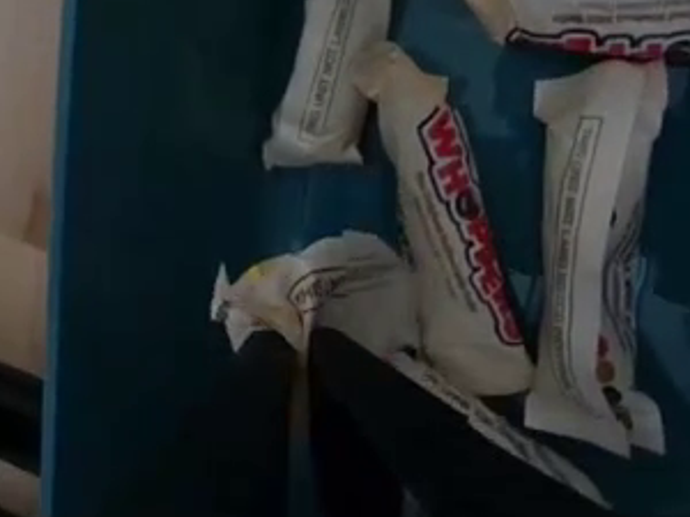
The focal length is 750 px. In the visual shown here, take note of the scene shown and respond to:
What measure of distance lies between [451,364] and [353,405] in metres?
0.10

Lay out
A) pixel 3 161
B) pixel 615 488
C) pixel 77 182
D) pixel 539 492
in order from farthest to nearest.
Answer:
pixel 3 161, pixel 615 488, pixel 77 182, pixel 539 492

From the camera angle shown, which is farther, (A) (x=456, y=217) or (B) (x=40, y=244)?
(B) (x=40, y=244)

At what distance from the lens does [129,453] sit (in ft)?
0.50

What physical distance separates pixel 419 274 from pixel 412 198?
18 mm

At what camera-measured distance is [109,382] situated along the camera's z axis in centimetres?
14.1

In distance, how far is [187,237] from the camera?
15.9cm

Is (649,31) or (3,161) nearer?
(649,31)

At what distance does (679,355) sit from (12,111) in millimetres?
187

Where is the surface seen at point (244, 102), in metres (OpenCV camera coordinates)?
(-0.023, -0.036, 0.170)

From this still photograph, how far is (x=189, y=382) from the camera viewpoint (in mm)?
168

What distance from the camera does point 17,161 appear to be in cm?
21.5

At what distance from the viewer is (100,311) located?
5.32 inches

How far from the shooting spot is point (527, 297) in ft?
0.58

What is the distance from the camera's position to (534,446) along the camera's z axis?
176 millimetres

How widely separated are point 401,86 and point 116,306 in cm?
7.5

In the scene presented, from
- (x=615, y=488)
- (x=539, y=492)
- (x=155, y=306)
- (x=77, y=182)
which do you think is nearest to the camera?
(x=539, y=492)

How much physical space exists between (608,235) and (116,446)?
0.351 feet

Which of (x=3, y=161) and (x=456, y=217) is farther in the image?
(x=3, y=161)

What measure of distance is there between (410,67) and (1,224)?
0.14 metres

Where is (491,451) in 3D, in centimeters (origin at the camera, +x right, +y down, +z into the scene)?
(1.3, 1.8, 7.2)

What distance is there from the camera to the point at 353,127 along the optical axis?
173 millimetres

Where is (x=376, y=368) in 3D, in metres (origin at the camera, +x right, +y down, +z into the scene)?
(0.003, 0.013, 0.092)
